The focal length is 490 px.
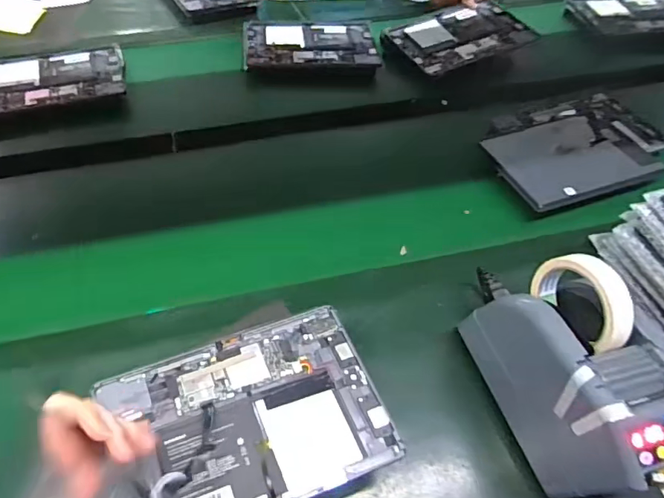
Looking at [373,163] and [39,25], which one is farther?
[39,25]

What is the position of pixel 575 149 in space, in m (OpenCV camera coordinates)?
(0.392, -0.162, 0.864)

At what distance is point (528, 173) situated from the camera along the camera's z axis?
886mm

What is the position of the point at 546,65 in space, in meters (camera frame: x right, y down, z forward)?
(0.476, -0.415, 1.194)

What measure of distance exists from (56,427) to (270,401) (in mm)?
206

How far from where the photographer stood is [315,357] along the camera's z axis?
1.619ft

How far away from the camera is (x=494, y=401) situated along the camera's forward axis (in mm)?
551

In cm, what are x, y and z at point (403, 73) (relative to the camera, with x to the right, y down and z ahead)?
(12.9, -33.4, 96.9)

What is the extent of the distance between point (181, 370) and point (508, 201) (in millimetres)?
538

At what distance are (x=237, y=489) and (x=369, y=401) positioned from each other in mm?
149

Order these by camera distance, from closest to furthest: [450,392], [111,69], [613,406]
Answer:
[613,406] < [450,392] < [111,69]

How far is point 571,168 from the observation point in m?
0.866

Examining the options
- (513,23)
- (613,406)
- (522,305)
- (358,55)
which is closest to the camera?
(613,406)

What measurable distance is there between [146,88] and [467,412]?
0.760m

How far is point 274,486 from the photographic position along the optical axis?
0.413 meters

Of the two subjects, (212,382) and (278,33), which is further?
(278,33)

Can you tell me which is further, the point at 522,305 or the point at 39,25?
the point at 39,25

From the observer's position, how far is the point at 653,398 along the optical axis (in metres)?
0.465

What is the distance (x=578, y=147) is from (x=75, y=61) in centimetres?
89.0

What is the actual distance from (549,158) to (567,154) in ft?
0.085

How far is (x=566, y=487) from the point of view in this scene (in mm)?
479

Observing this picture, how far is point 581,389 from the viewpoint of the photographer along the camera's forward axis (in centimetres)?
44.6

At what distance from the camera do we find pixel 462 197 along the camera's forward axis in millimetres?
779
